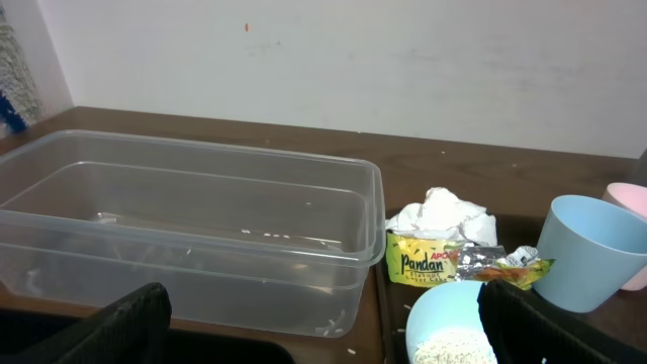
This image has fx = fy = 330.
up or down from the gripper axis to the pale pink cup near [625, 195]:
down
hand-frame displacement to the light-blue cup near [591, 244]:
right 199 millimeters, down 76 millimeters, forward 127 millimeters
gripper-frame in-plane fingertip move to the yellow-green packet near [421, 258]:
right 93 millimeters, down 136 millimeters
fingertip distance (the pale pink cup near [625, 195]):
367 millimeters
